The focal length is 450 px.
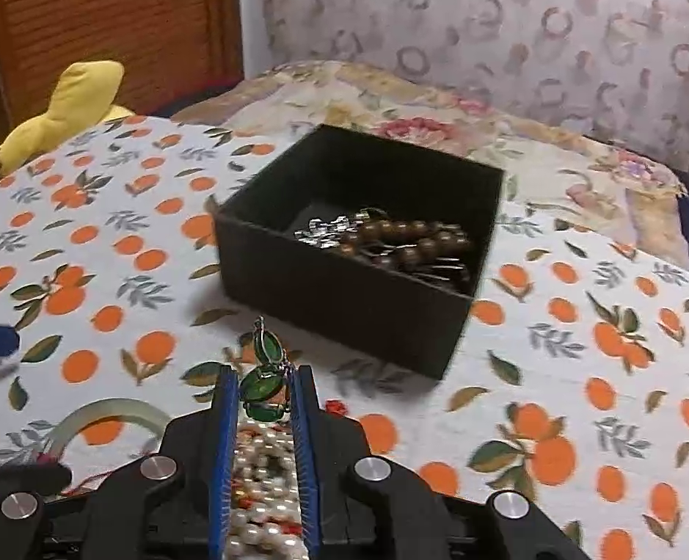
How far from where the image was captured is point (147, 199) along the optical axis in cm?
31.7

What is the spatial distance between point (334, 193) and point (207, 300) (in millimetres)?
123

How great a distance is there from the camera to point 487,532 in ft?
0.224

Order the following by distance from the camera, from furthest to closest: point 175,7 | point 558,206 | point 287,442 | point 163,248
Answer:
point 175,7 → point 558,206 → point 163,248 → point 287,442

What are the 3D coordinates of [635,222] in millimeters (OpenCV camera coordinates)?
(686, -125, 887)

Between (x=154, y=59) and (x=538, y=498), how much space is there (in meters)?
1.189

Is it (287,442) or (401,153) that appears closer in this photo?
(287,442)

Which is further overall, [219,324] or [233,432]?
[219,324]

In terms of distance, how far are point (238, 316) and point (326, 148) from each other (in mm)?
132

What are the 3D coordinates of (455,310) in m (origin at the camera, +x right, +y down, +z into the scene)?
(0.046, 0.012, 0.183)

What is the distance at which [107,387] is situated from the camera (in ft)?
0.636

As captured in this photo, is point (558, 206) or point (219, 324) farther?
point (558, 206)

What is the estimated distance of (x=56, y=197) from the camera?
0.314m

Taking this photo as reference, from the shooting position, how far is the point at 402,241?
0.906ft

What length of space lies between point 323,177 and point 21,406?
23.9cm

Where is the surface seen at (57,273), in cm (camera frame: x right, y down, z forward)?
(-18.4, -0.4, 25.0)

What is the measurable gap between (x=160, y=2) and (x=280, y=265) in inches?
42.63

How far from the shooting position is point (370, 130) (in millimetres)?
1105

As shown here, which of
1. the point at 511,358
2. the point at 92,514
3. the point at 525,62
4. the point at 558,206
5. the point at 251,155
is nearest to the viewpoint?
the point at 92,514

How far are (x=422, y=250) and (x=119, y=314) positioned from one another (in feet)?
0.559

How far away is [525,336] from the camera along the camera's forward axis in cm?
24.2

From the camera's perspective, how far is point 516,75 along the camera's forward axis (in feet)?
5.835

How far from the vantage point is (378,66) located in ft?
6.562
